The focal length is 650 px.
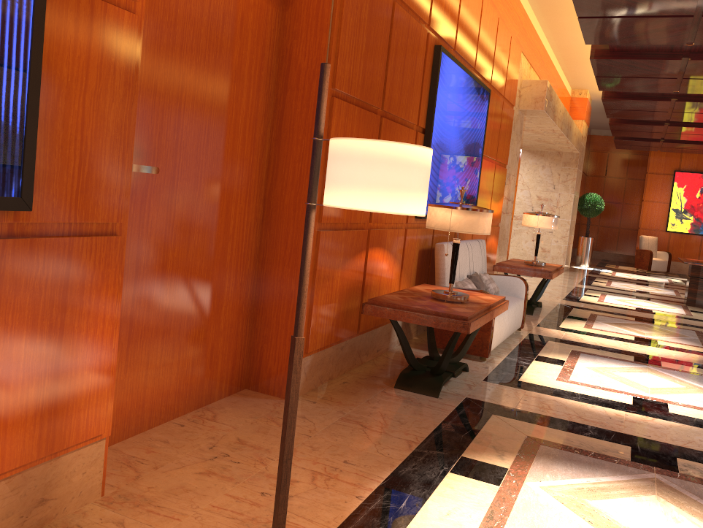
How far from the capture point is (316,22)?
374 cm

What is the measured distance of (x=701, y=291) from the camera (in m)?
10.8

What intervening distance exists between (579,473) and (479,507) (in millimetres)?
779

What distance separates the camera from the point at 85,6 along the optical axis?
81.6 inches

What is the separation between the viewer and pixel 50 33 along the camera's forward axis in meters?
1.97

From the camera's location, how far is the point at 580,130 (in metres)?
14.7

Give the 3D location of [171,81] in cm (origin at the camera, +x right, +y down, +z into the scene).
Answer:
(-86, -87, 304)

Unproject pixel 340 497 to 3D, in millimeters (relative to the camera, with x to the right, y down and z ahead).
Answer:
(-47, 990, 2780)

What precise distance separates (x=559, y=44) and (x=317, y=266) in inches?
347

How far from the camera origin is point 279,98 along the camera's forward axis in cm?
387

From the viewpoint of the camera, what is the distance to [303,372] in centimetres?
405

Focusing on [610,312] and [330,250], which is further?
[610,312]

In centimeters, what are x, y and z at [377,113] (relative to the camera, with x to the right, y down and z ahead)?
(18, -105, 448)

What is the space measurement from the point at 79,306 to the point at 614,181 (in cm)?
2107

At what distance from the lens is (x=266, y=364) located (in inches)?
158

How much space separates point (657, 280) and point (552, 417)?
41.9 feet

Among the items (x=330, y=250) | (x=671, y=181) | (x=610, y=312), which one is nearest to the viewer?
(x=330, y=250)

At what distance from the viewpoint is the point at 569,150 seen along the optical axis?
47.4 ft

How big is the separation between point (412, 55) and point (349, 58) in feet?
3.80

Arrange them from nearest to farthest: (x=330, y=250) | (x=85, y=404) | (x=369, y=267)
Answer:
(x=85, y=404) < (x=330, y=250) < (x=369, y=267)

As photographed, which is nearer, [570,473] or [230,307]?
[570,473]

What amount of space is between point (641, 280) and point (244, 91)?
13.4 metres

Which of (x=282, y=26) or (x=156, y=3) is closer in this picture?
(x=156, y=3)
